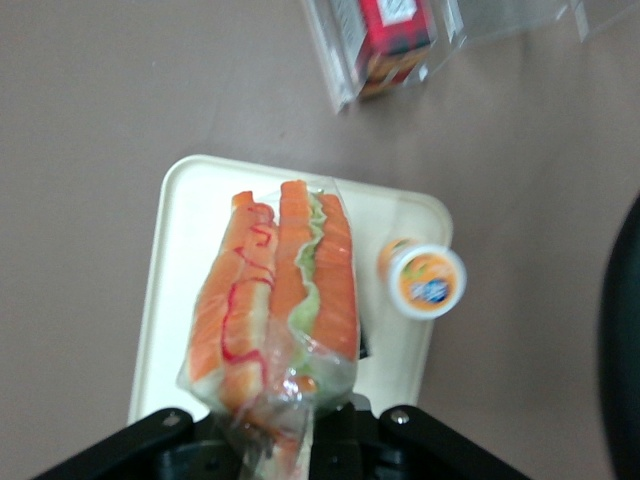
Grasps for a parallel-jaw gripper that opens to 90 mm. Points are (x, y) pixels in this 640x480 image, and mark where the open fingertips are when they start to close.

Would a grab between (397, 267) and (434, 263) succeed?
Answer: No

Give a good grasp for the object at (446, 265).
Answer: [[387, 312], [446, 236]]

